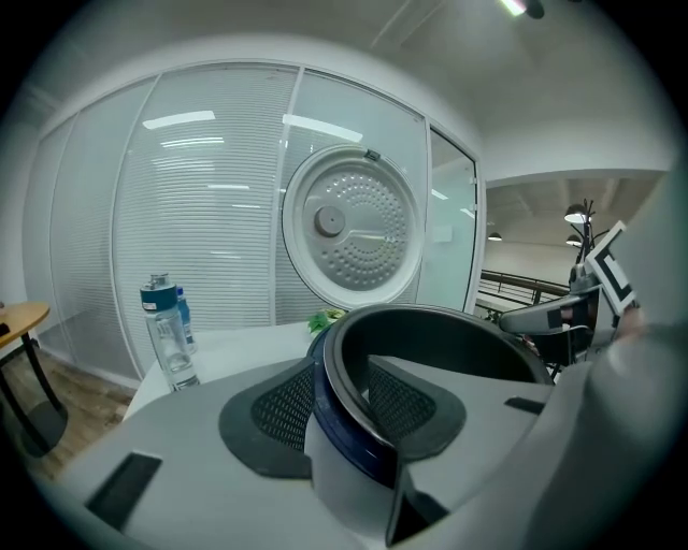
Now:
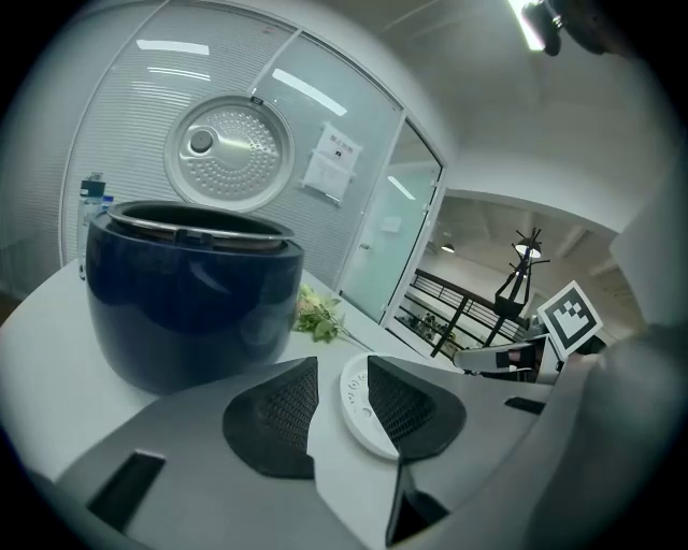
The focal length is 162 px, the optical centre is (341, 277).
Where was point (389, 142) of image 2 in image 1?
[425, 156]
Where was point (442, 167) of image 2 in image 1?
[474, 162]
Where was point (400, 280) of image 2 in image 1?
[468, 290]
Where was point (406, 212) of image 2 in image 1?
[454, 217]
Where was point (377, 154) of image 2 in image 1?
[419, 171]
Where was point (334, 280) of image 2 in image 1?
hidden
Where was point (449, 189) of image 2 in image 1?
[488, 182]
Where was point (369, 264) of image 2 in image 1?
[429, 280]
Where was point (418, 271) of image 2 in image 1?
[482, 274]
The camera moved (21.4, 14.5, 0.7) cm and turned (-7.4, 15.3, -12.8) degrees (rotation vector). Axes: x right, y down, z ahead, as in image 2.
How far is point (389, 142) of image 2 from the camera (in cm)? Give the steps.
Same point in image 1: (425, 156)
Lens distortion: too large to triangulate
Depth ≈ 111.3 cm
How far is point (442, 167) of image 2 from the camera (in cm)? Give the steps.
Same point in image 1: (474, 162)
Lens distortion: too large to triangulate
Depth ≈ 160.5 cm
